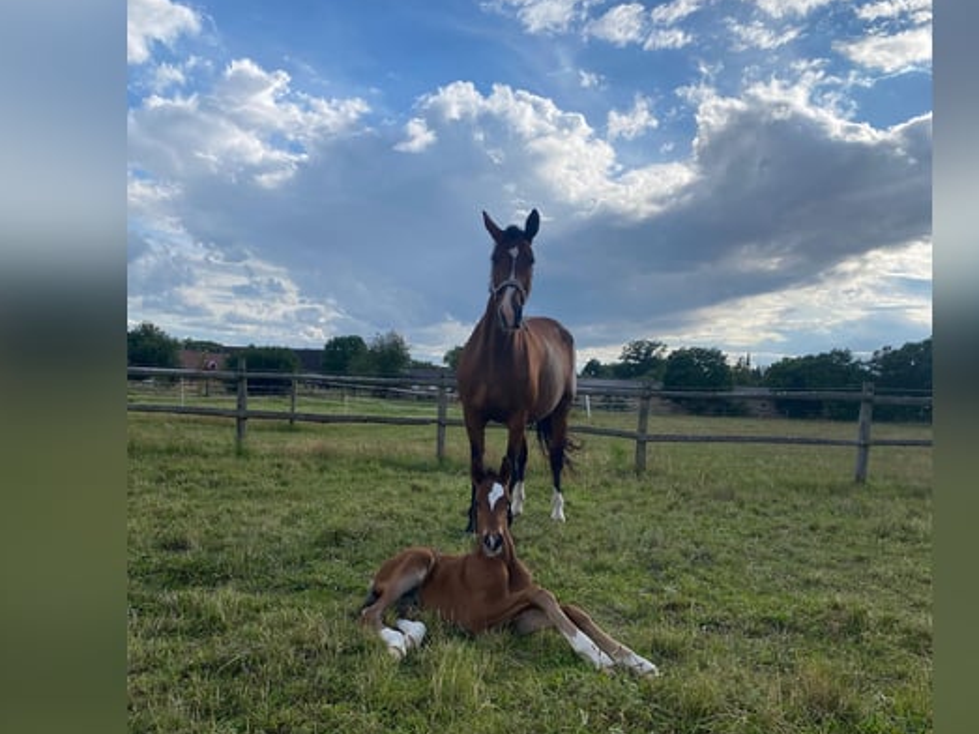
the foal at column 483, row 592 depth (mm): 3381
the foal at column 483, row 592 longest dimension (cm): 130.8
